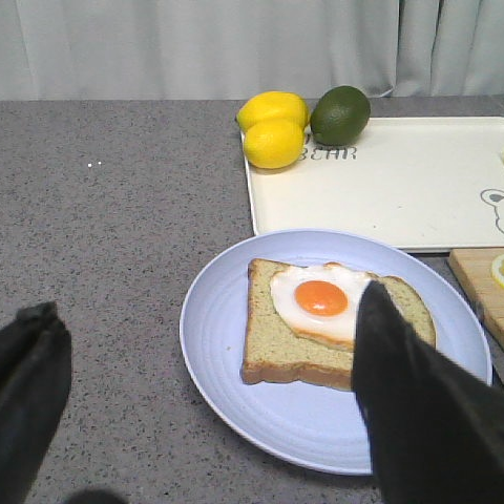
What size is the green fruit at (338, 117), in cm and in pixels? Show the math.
True size ≈ 7.6 cm
Opposite edges: (322, 143), (358, 89)
Size in pixels = √((358 − 322)² + (143 − 89)²) = 65 px
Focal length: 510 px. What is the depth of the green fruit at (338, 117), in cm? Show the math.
Distance from the camera = focal length × true size ÷ size in pixels = 510 × 7.6 ÷ 65 = 59.6 cm
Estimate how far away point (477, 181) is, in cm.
59.0
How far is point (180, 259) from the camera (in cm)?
48.8
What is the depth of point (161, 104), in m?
0.752
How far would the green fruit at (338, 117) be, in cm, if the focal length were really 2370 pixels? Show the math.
Distance from the camera = focal length × true size ÷ size in pixels = 2370 × 7.6 ÷ 65 = 277.1 cm
